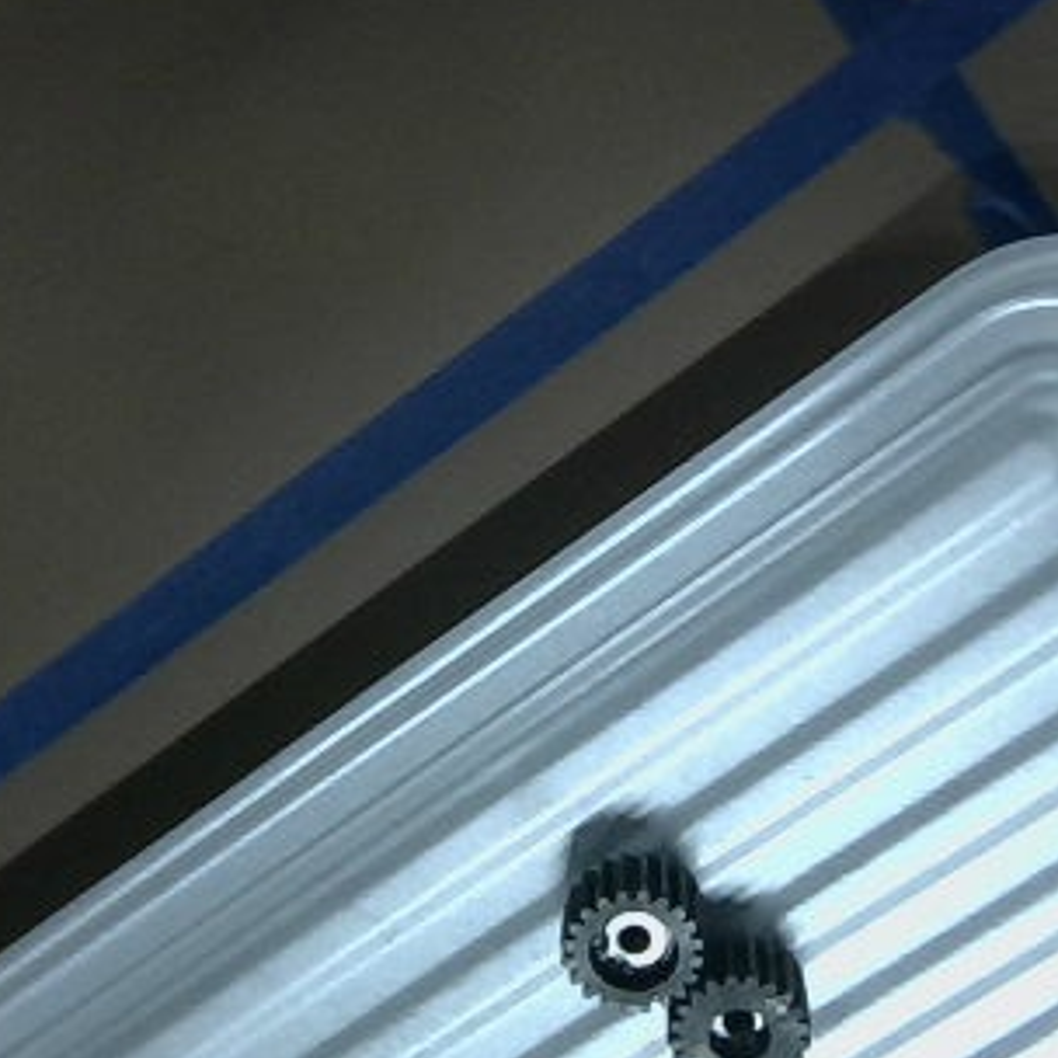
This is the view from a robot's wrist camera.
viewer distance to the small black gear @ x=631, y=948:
24.3 cm
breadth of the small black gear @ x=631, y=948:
1.9 cm
